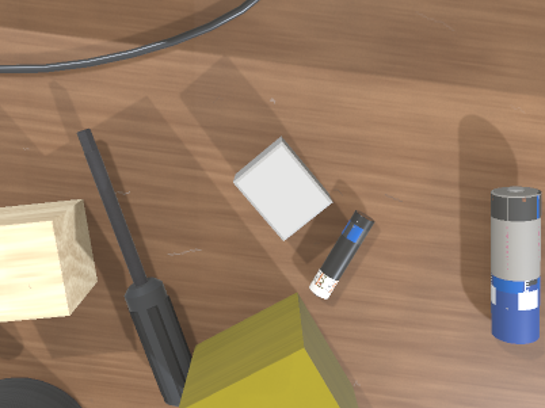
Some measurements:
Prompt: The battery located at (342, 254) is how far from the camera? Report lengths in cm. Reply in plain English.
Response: Looking through the camera, the battery located at (342, 254) is about 27.4cm away.

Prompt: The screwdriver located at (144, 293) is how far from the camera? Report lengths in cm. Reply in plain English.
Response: Looking through the camera, the screwdriver located at (144, 293) is about 26.9cm away.

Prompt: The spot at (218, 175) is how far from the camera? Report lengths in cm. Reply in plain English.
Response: Looking through the camera, the spot at (218, 175) is about 27.6cm away.

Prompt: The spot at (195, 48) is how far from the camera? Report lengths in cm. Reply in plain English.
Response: Looking through the camera, the spot at (195, 48) is about 26.2cm away.

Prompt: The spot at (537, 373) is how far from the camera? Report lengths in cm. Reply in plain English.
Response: Looking through the camera, the spot at (537, 373) is about 29.9cm away.

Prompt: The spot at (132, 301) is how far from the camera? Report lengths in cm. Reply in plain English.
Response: Looking through the camera, the spot at (132, 301) is about 27.0cm away.

